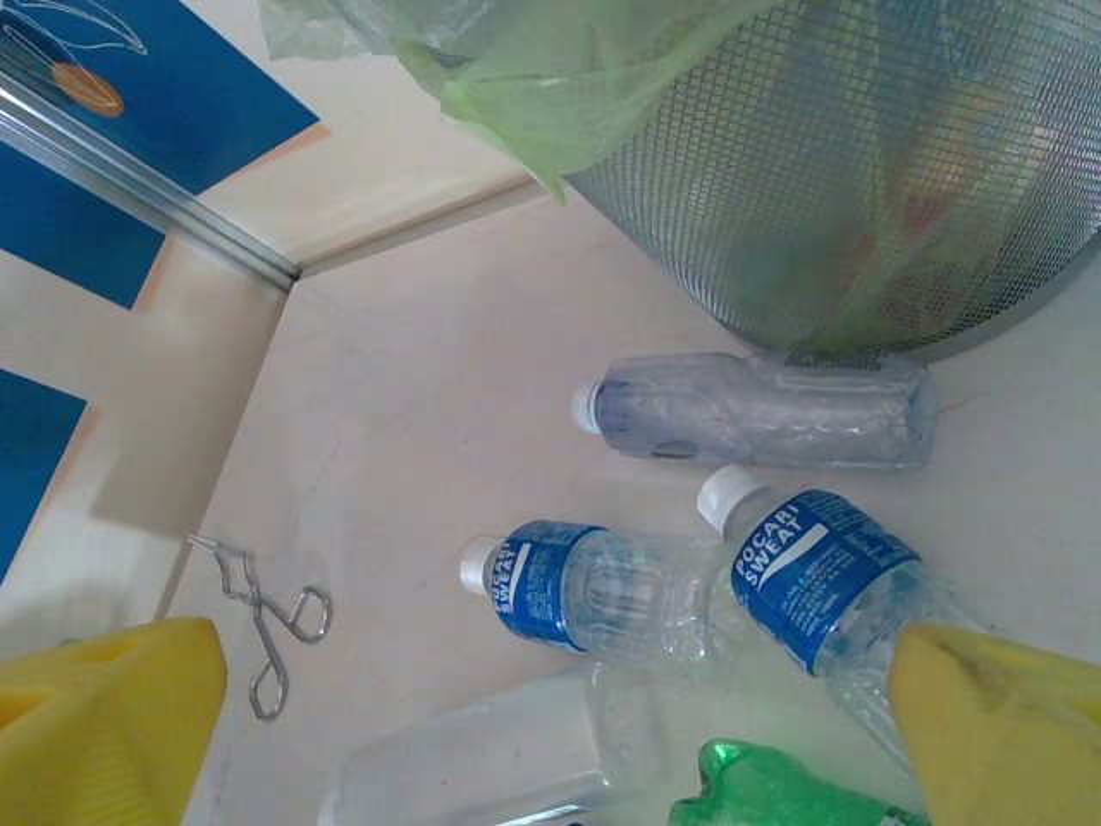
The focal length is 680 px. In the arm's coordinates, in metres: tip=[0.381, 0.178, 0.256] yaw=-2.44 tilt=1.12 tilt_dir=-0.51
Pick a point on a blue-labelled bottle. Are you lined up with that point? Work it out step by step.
Blue-labelled bottle: pixel (577, 589)
Where the gripper would land if lowered straight down: (918, 758)
Offset right in the image ≈ -0.119 m
Offset up in the image ≈ 0.072 m
Image right, in the arm's axes = (cos(yaw), sin(yaw)) = (cos(-2.44), sin(-2.44)) = (-0.764, -0.645)
Image up, in the arm's axes = (-sin(yaw), cos(yaw)) = (0.645, -0.764)
Move = offset right · image right + offset up · image up = -0.119 · (-0.764, -0.645) + 0.072 · (0.645, -0.764) = (0.137, 0.022) m
Goal = tip + move = (0.381, 0.178) + (0.137, 0.022) = (0.518, 0.200) m
Distance to move = √(0.137² + 0.022²) = 0.139 m
Lined up (within 0.02 m)? 0.139 ≥ 0.02, so no
